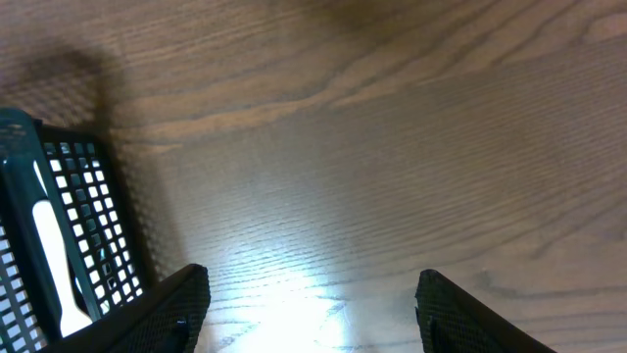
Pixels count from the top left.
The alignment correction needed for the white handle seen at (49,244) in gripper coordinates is 24.4 cm to the left and 10.9 cm down.
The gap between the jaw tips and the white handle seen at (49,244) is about 31.5 cm.
